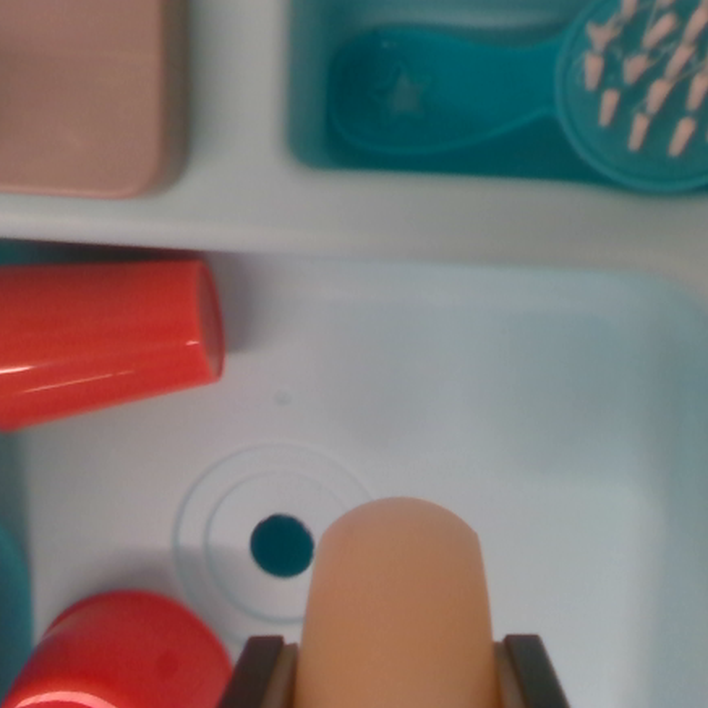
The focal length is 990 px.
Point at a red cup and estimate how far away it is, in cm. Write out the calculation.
Location: (125, 652)
Edges: (34, 652), (224, 652)
Size in the image = 224 - 34 = 190 px
Actual size: about 4.8 cm
Depth = focal length * actual size / size in the image = 990 * 4.8 / 190 = 25.0 cm
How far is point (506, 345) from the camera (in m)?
0.26
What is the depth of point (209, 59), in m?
0.19
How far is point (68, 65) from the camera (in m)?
0.18
